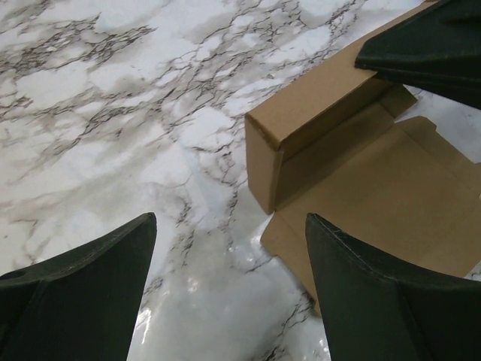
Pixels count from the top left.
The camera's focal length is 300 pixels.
To center on the cardboard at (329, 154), the arm must translate right.
